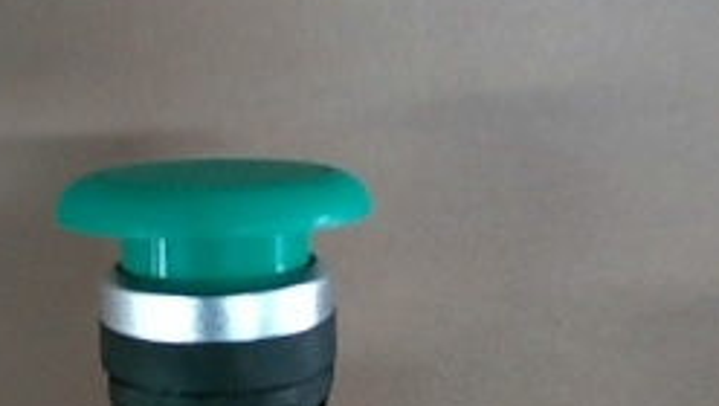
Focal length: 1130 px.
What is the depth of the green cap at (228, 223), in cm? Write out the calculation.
True span ~ 3.7 cm
Edge pixels: (59, 223), (358, 223)
Span in pixels = 358 - 59 = 299 px
Depth = focal length * true span / span in pixels = 1130 * 3.7 / 299 = 14.0 cm
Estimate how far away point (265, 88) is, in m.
0.20
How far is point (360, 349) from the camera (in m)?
0.21
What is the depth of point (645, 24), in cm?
20.4
